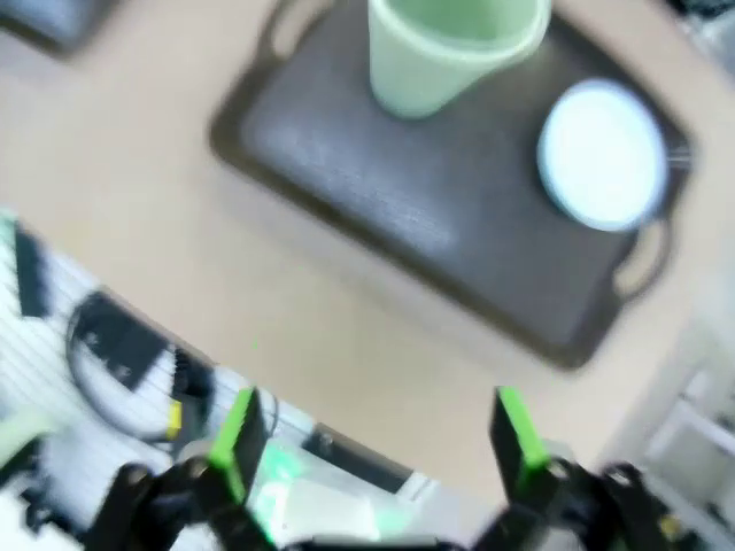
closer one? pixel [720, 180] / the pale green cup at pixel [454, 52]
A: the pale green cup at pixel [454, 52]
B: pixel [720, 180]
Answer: A
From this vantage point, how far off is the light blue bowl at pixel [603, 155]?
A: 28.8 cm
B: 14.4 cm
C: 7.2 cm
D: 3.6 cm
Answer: A
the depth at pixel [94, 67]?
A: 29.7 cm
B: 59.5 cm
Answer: A
